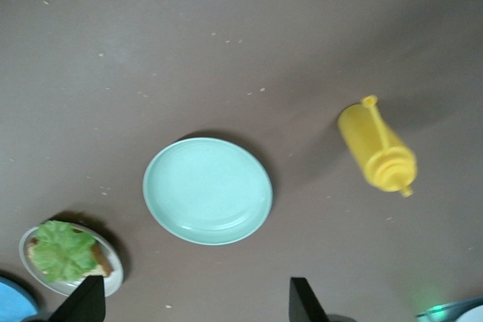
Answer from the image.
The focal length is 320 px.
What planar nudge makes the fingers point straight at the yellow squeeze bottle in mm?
right 171mm, up 50mm
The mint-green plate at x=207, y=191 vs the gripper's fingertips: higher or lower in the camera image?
higher
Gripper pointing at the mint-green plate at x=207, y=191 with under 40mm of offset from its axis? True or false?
true
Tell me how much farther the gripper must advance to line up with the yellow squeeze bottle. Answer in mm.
148mm
